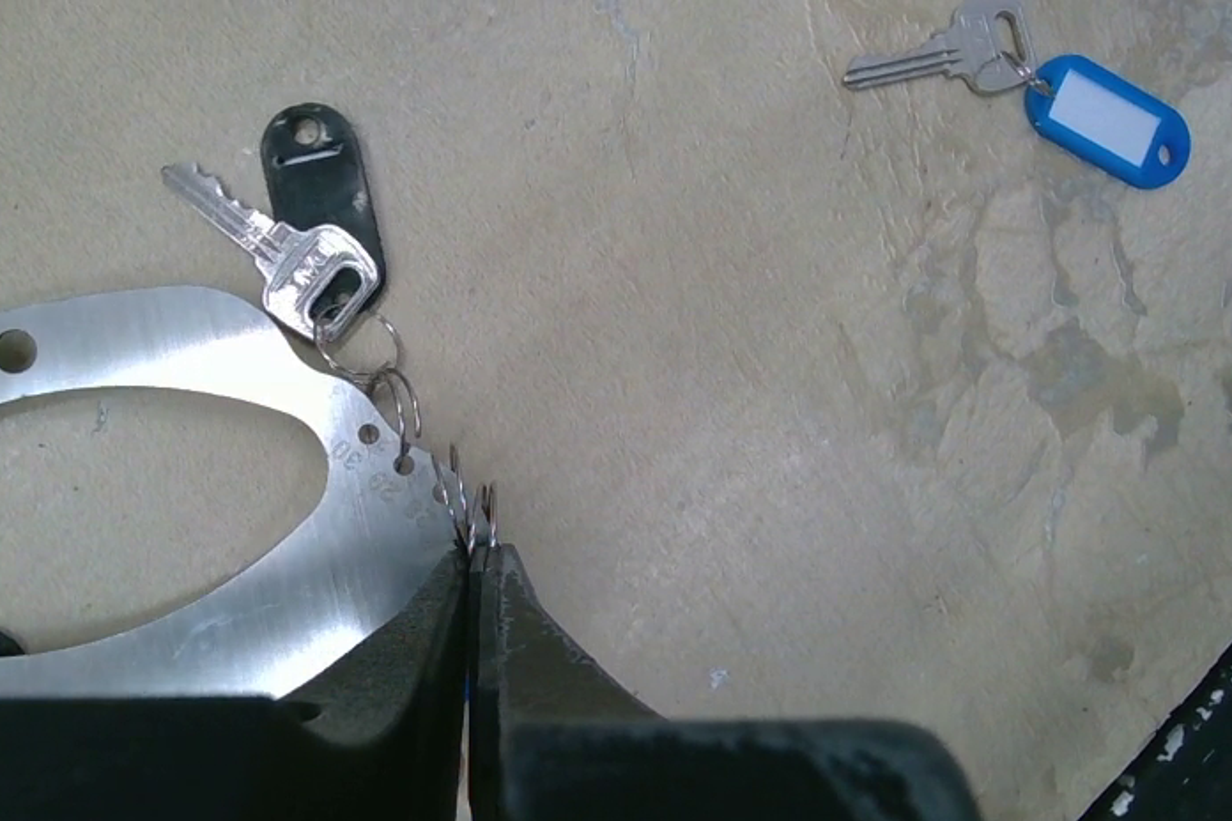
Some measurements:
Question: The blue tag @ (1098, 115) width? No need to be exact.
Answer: Just about 2 centimetres.

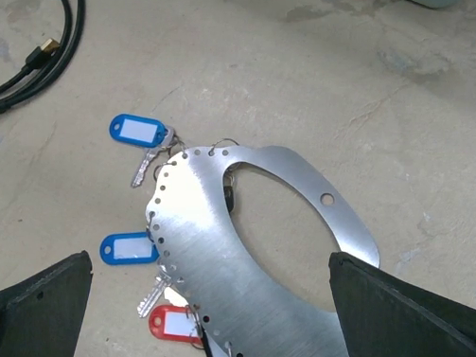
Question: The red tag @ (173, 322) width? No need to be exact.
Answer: Just about 2 centimetres.

